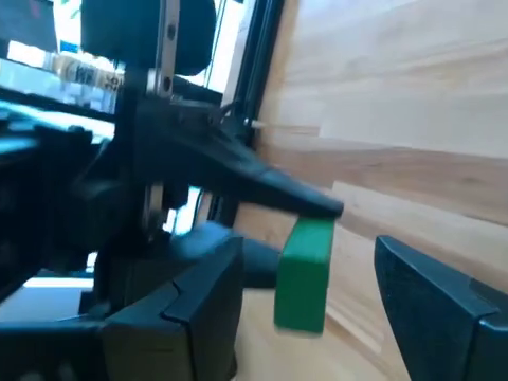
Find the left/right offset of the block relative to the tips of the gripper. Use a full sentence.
Taken left-right from the claw, the block is located 3 mm to the left.
